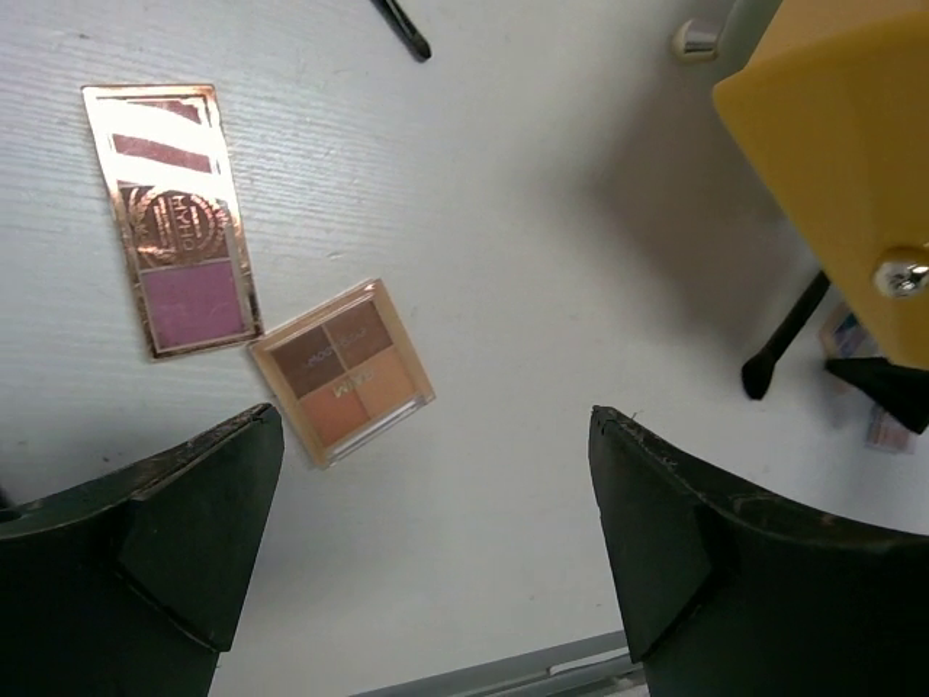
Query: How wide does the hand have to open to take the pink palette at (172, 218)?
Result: 4.7 cm
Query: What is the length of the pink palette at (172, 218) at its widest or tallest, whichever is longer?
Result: 10.6 cm
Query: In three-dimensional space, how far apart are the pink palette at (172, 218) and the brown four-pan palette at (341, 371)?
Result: 9.8 cm
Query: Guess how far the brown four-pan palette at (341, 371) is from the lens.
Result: 27.3 cm
